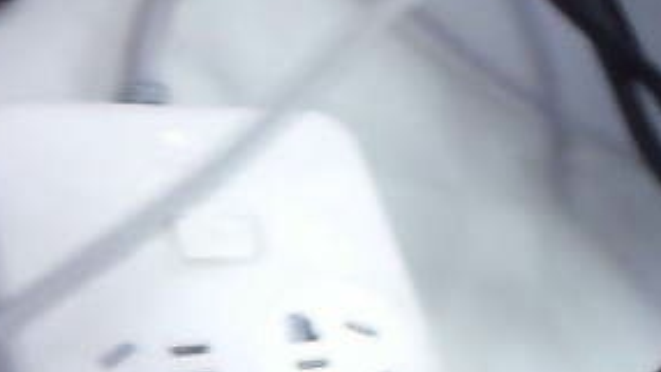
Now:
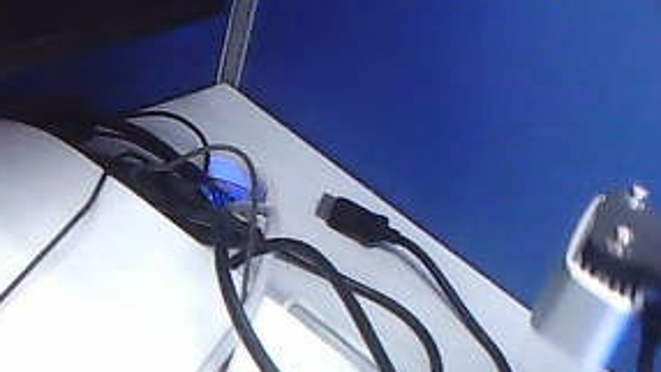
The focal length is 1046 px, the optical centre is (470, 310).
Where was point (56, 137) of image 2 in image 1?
out of view
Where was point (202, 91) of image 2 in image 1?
out of view
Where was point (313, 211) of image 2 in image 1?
out of view
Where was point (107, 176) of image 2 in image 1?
out of view
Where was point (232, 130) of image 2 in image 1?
out of view
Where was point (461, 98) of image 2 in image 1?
out of view
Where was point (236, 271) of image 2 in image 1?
out of view
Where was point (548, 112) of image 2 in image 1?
out of view
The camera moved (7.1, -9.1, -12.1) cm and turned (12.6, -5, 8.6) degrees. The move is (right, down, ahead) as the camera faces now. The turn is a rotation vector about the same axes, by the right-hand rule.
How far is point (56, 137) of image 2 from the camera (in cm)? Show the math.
Match in image 1: out of view, so can't triangulate
Depth by eye: about 57.2 cm
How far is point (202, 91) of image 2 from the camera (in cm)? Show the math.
Match in image 1: out of view, so can't triangulate
Depth by eye: about 74.3 cm
